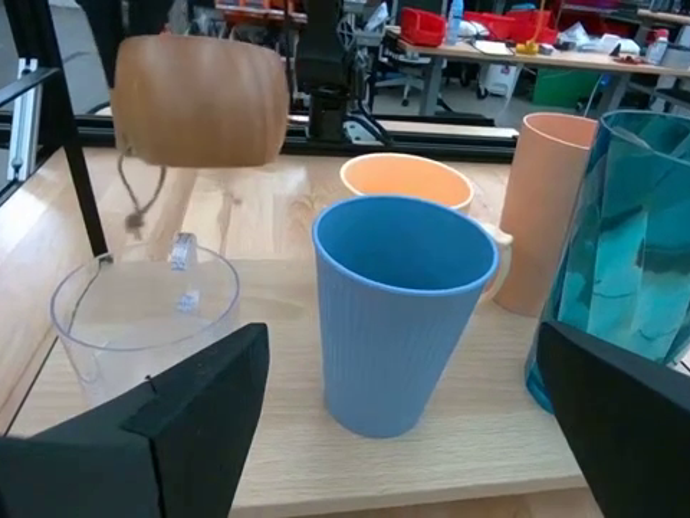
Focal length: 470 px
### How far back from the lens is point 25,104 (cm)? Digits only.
55.0

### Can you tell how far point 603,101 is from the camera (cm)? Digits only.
314.9

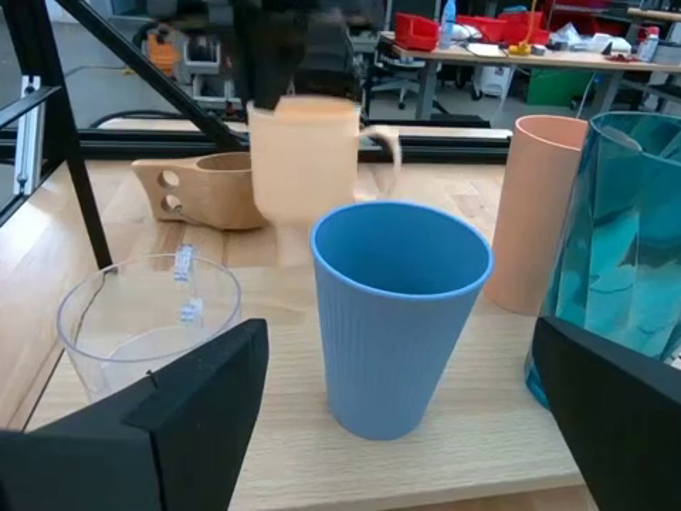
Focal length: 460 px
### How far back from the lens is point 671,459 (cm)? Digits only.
6.3

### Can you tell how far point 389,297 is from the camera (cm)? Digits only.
17.4

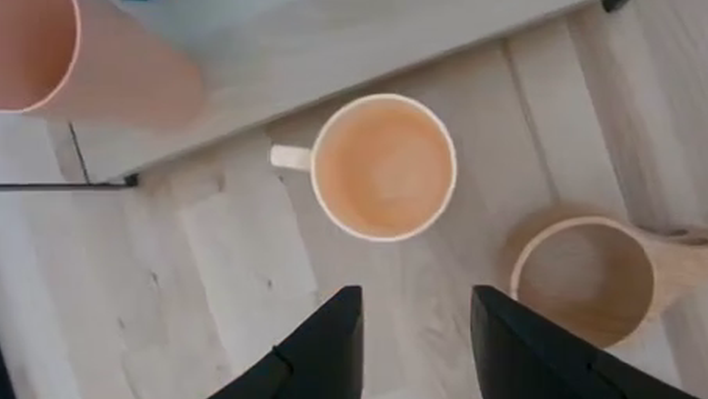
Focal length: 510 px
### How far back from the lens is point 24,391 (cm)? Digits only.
44.2

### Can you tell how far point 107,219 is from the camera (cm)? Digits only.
43.0

